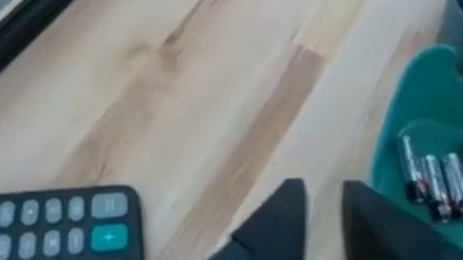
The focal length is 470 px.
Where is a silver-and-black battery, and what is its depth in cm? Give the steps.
Position in the image: (412, 175)
Edge pixels: (405, 136), (419, 202)
Span in the image = sqrt((419 - 405)^2 + (202 - 136)^2) = 67 px
True span: about 5.1 cm
Depth = focal length * true span / span in the image = 470 * 5.1 / 67 = 35.8 cm
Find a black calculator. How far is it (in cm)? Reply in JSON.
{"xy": [28, 244], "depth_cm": 29.3}
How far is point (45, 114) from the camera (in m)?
0.364
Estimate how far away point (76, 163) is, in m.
0.346
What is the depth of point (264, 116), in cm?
37.2
